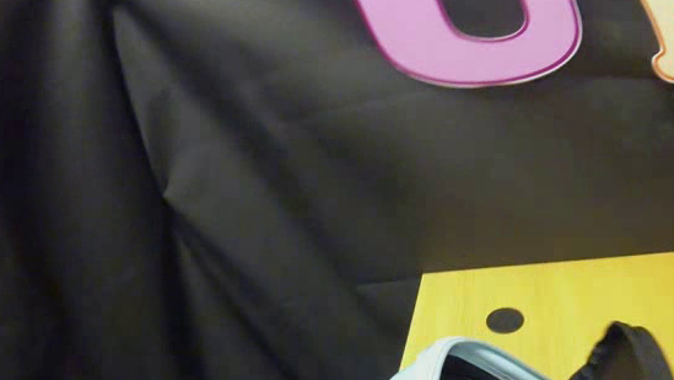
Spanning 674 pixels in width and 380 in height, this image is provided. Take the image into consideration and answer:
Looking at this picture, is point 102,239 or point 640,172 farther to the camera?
point 102,239

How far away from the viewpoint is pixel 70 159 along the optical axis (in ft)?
1.82

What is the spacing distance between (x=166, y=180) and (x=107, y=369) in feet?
1.36

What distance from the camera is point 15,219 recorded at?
1.619 ft

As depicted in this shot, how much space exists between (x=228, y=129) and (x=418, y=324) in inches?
17.80

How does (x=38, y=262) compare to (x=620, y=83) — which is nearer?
(x=620, y=83)

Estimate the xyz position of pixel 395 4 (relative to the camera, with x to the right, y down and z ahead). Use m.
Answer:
(0.074, -0.286, 0.465)

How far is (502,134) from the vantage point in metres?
0.51

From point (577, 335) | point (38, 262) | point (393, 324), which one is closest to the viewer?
point (577, 335)

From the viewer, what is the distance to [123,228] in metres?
0.61

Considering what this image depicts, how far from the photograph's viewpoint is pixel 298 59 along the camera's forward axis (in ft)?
1.76

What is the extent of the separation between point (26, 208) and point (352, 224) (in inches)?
22.15

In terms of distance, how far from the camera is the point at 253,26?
52.8cm

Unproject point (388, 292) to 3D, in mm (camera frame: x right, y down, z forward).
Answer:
(94, 206, 680)

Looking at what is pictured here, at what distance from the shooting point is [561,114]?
0.46 meters

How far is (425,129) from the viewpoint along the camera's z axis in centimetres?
53.8

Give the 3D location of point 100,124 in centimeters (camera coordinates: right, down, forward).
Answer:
(-38.8, -15.1, 57.3)

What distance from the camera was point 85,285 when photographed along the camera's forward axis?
0.57 meters

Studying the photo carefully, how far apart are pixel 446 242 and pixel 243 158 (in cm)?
36.0

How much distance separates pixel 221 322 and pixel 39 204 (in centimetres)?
42.3

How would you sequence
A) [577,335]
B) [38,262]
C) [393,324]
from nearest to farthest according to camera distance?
[577,335]
[38,262]
[393,324]

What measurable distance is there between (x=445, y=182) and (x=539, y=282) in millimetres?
224
